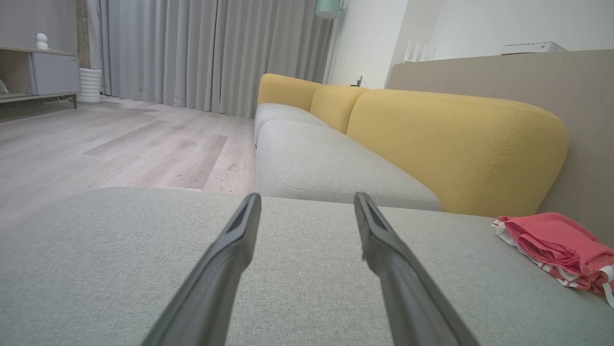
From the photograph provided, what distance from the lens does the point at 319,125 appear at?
169.8 cm

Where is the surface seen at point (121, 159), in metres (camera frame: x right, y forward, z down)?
(-1.070, 1.328, -0.135)

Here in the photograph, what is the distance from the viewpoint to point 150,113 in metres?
2.56

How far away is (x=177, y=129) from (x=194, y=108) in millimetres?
1407

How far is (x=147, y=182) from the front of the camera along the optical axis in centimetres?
115.3

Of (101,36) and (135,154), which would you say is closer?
(135,154)

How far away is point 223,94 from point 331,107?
203.5cm

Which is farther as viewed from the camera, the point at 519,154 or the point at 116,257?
the point at 519,154

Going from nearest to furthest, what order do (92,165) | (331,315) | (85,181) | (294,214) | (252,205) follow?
(252,205) < (331,315) < (294,214) < (85,181) < (92,165)

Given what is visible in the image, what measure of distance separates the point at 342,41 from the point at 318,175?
9.430ft

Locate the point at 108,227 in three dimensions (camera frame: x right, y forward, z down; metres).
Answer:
(-0.246, 0.283, 0.055)

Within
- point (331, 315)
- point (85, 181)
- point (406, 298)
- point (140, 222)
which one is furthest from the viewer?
point (85, 181)

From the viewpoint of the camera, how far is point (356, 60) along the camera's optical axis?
2435 mm

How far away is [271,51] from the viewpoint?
3.30 meters

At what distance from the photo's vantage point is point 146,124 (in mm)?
2153

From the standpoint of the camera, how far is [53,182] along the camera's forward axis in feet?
3.22

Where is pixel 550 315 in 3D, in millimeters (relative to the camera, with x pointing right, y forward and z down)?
(303, 269, 164)

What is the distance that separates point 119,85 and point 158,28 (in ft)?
3.03

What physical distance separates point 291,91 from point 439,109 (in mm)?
2116

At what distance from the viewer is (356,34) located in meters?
2.48

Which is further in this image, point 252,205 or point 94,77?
point 94,77

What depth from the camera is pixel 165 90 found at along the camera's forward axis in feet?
10.48

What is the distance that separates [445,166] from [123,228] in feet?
2.94
